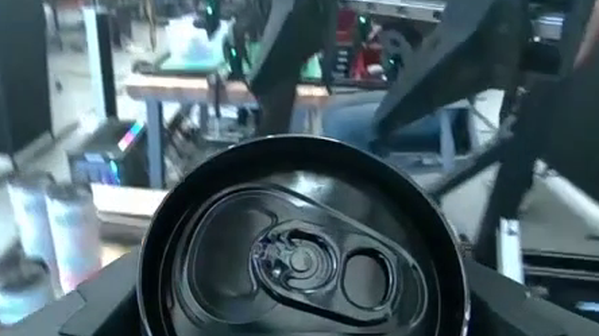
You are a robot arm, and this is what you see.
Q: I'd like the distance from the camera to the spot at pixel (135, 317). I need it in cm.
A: 7.1 centimetres, roughly.
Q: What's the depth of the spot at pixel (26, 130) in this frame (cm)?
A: Close to 277.0 centimetres.
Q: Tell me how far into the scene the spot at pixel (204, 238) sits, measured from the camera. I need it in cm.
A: I'd say 7.4 centimetres.
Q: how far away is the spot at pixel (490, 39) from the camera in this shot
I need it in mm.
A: It's 207 millimetres away.
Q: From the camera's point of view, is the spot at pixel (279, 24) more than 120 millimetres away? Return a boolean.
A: true
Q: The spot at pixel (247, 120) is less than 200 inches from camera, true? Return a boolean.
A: true
